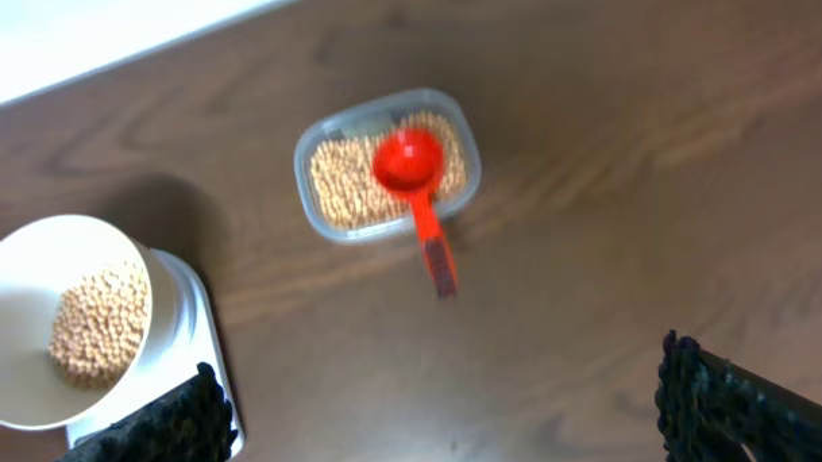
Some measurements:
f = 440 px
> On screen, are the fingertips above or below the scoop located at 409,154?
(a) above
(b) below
(b)
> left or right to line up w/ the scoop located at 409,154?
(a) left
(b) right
(a)
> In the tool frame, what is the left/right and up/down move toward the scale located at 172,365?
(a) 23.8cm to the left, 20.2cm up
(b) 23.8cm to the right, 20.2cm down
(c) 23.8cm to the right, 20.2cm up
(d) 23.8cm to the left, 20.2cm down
(d)
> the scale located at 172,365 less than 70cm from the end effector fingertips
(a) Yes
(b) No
(a)
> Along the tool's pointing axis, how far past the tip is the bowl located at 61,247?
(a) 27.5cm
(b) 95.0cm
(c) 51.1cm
(a)
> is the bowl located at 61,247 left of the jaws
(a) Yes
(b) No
(a)
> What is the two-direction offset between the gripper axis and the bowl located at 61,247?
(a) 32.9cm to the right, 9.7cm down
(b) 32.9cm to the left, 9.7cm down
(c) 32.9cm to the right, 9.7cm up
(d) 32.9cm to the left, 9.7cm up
(b)
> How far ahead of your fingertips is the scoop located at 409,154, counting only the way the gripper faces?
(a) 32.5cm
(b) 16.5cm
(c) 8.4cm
(a)
